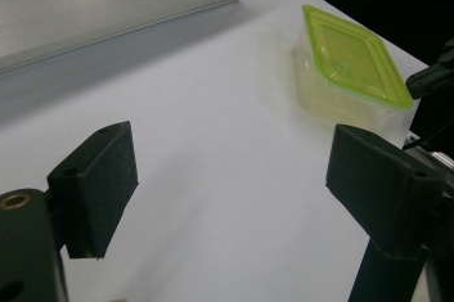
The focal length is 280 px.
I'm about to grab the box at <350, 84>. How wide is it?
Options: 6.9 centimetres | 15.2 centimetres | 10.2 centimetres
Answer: 15.2 centimetres
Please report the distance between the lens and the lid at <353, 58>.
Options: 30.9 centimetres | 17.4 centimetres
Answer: 30.9 centimetres
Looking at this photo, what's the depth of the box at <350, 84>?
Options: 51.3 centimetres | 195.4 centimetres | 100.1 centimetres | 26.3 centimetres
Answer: 26.3 centimetres
